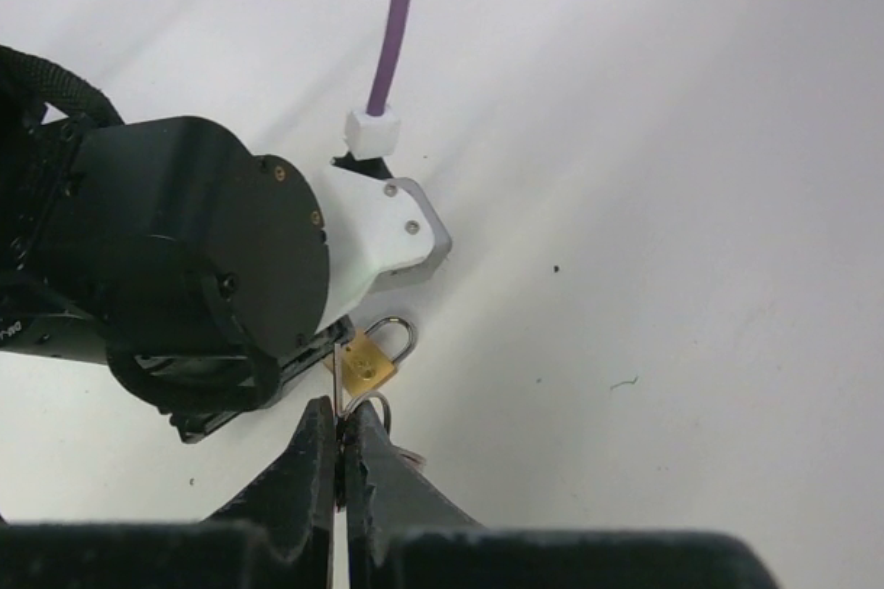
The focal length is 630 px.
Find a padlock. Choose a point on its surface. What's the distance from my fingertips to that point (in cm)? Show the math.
Where the fingertips would meet: pixel (342, 411), depth ≈ 15.0 cm
Padlock: pixel (367, 367), depth ≈ 37.9 cm
Forward = object depth - fingertip depth = 37.9 - 15.0 = 22.9 cm
Right of the fingertips ≈ 1.3 cm
Down from the fingertips ≈ 0.0 cm
Distance = √(forward² + right² + down²) = √(22.9² + 1.3² + 0.0²) = 22.9 cm
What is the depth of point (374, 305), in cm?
40.4
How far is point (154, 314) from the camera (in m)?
0.167
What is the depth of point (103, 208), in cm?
15.1
